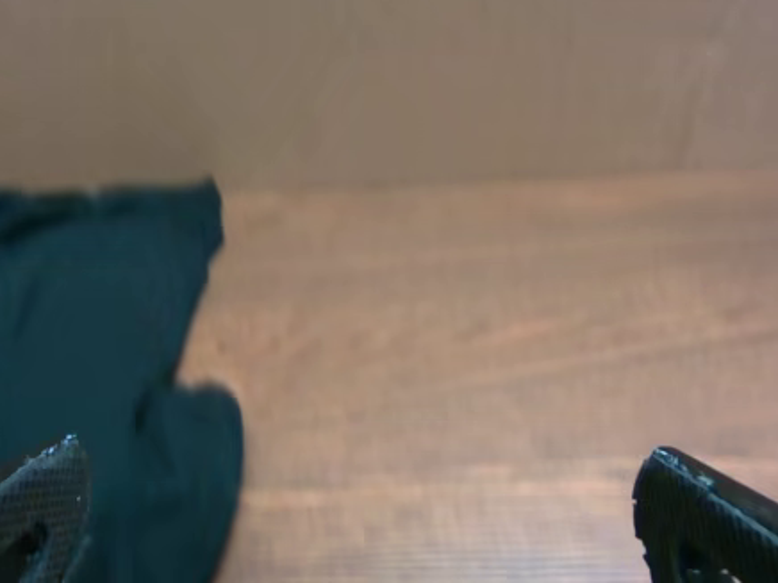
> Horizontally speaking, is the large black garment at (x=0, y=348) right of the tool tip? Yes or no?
no
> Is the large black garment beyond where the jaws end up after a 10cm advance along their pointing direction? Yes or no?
yes
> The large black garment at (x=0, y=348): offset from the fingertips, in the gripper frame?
22.6cm left, 13.2cm down, 22.5cm forward
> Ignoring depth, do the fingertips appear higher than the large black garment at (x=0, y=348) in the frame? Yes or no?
no
